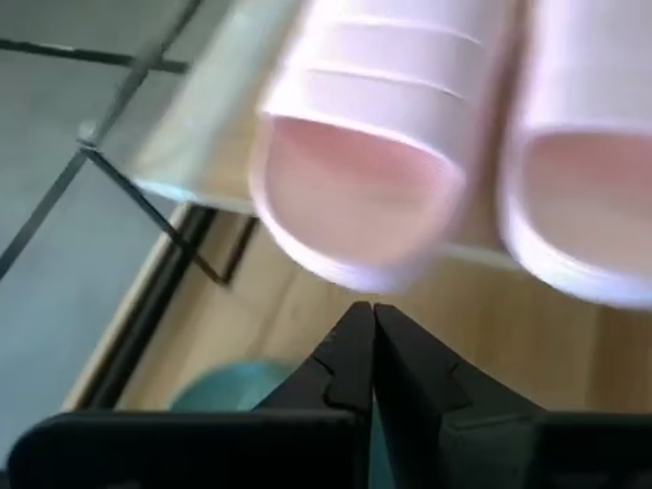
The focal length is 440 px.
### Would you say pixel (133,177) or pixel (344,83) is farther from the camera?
Pixel (133,177)

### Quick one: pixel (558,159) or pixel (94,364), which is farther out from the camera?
Pixel (94,364)

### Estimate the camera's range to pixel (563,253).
About 14.2cm

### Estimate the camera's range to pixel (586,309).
About 30.3cm

